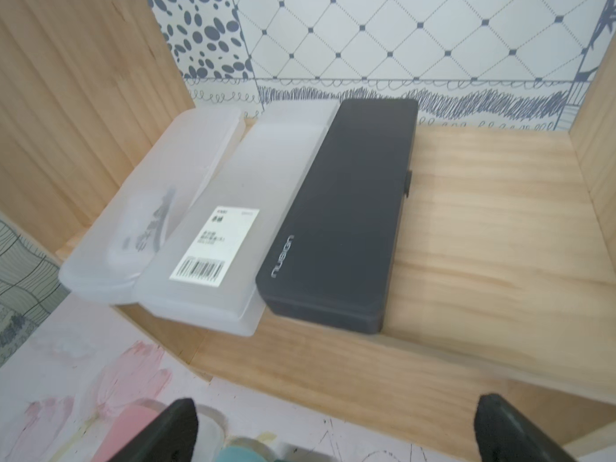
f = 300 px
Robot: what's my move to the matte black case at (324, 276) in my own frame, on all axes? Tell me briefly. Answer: Go 0.6cm to the left, 0.5cm up and 6.7cm forward.
